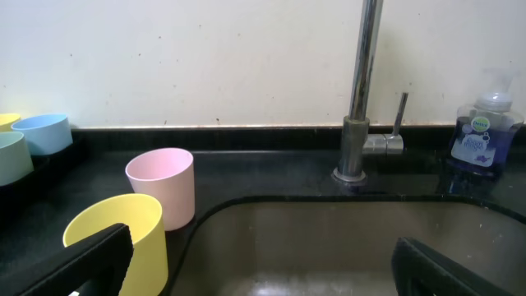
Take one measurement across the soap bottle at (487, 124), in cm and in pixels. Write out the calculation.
Physical span ≈ 17.0 cm
Edges: (472, 171), (505, 70)
Span in pixels = √((505 − 472)² + (171 − 70)²) = 106 px
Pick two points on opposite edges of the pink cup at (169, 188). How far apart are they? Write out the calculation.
Physical span ≈ 6.6 cm
Edges: (134, 190), (193, 187)
Span in pixels = √((193 − 134)² + (190 − 187)²) = 59 px
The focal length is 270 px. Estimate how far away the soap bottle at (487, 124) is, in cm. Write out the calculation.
Depth = focal length × physical span / span in pixels = 270 × 17.0 / 106 = 43.3 cm
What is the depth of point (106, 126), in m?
0.560
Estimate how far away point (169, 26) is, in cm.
47.4
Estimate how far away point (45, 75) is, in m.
0.519
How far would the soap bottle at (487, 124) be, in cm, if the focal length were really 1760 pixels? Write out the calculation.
Depth = focal length × physical span / span in pixels = 1760 × 17.0 / 106 = 282.3 cm
